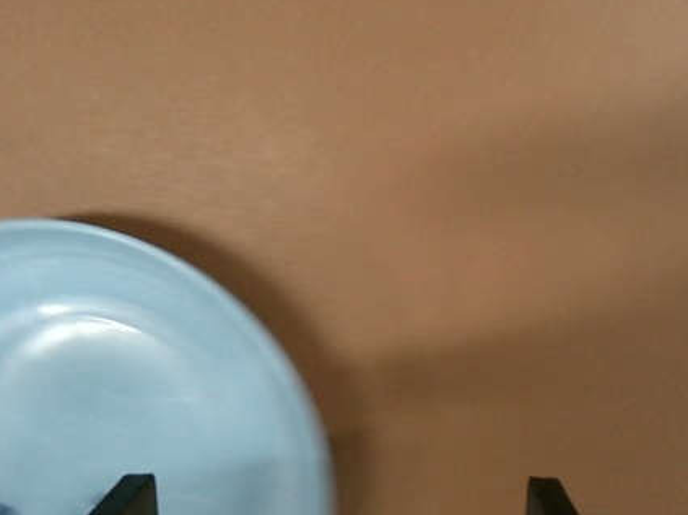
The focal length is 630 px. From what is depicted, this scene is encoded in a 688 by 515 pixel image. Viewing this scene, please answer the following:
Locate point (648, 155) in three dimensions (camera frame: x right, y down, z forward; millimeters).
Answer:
(108, -36, 218)

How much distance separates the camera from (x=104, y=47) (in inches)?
9.25

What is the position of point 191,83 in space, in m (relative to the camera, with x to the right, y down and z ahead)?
(-0.055, -0.063, 0.233)

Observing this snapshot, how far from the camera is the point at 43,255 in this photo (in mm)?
237

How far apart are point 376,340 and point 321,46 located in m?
0.109

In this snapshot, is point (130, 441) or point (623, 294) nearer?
point (623, 294)

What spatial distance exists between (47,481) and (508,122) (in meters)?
0.227

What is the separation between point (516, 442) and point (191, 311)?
133 mm

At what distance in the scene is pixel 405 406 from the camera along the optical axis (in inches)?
9.42

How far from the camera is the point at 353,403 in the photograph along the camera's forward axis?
0.242 metres

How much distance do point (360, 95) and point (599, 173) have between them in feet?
0.295

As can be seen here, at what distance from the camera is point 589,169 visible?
22.1cm

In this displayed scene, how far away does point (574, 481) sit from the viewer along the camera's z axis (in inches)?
9.28

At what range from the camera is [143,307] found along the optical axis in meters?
0.241

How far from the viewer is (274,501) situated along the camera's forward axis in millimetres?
242

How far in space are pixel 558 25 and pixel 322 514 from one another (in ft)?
0.624

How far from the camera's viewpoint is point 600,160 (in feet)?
0.722

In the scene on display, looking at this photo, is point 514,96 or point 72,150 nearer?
point 514,96

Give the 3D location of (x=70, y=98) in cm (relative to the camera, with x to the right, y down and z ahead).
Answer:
(-10.0, -5.9, 23.9)

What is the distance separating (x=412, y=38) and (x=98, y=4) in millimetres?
114
